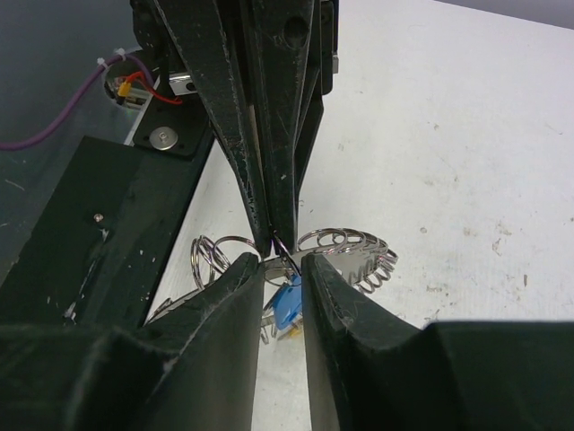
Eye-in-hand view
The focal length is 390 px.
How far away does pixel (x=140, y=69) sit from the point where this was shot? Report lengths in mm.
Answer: Pixel (x=140, y=69) lies at roughly 455 mm from the camera.
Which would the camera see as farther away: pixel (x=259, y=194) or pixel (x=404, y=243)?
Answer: As for pixel (x=259, y=194) and pixel (x=404, y=243), the farther away is pixel (x=404, y=243).
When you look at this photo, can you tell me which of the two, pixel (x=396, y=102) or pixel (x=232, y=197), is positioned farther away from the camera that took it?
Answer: Between pixel (x=396, y=102) and pixel (x=232, y=197), the one lying at greater depth is pixel (x=396, y=102).
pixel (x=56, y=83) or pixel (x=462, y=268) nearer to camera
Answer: Looking at pixel (x=56, y=83) and pixel (x=462, y=268), the camera sits closer to pixel (x=462, y=268).
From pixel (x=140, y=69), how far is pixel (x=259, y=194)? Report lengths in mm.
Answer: The segment joining pixel (x=140, y=69) and pixel (x=259, y=194) has a length of 386 mm.
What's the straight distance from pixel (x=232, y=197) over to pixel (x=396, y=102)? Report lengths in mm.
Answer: The segment joining pixel (x=232, y=197) and pixel (x=396, y=102) has a length of 232 mm.
